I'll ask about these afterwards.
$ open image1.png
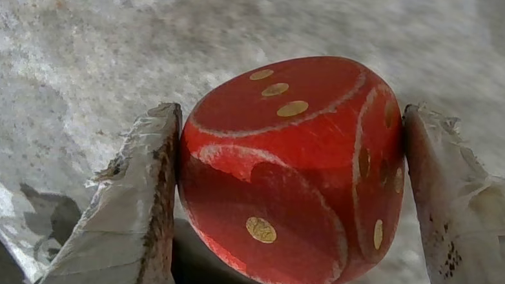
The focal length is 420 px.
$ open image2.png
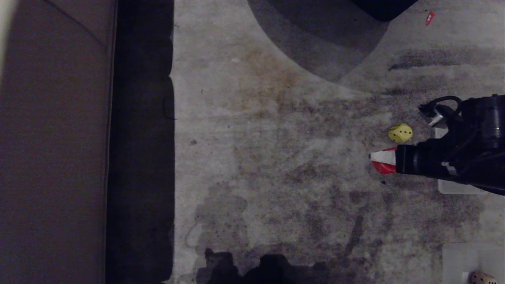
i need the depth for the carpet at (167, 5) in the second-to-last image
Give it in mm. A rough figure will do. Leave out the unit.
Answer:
378
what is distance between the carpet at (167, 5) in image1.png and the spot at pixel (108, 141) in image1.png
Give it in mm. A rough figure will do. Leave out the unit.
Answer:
199
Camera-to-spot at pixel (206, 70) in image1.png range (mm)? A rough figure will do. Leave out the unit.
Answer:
404
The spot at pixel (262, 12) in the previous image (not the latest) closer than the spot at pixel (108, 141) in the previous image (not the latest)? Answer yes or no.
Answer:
yes
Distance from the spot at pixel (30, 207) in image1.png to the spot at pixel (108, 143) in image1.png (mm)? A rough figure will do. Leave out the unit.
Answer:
235
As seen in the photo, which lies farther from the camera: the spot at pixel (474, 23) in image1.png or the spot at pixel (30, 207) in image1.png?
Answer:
spot at pixel (30, 207) in image1.png
